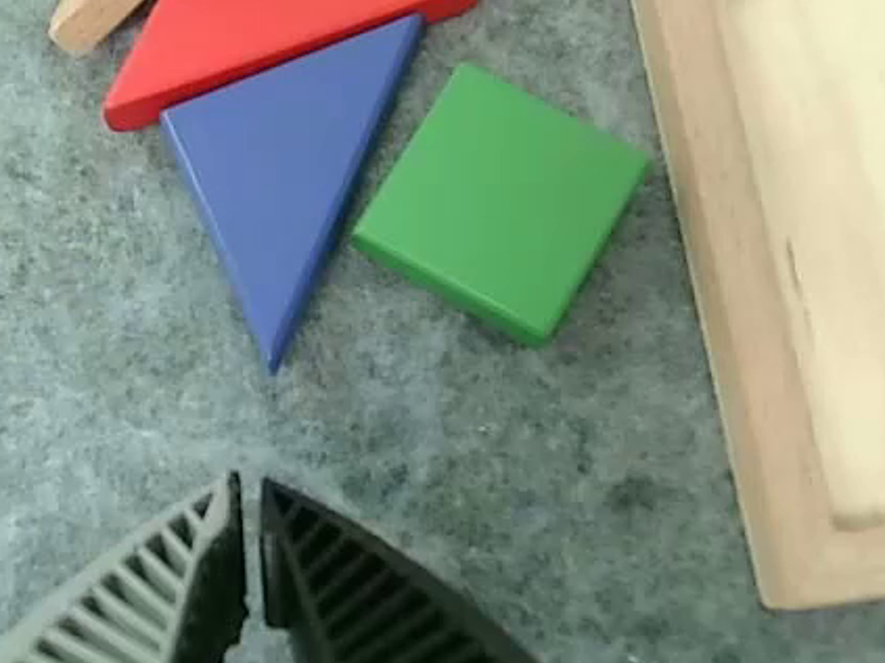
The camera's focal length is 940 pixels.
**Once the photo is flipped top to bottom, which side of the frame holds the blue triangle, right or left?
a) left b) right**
a

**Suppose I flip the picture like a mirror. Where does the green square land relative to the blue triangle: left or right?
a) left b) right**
a

